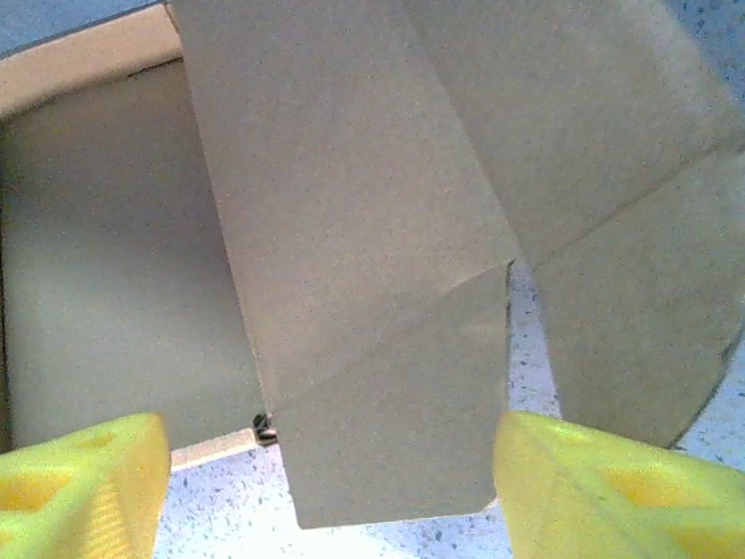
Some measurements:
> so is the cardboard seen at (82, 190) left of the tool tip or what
Yes.
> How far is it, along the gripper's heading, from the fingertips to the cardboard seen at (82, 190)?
10.0 inches.
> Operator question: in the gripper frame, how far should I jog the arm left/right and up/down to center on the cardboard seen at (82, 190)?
Left 6.3 inches, down 1.8 inches.
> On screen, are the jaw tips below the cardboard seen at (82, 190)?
Yes.
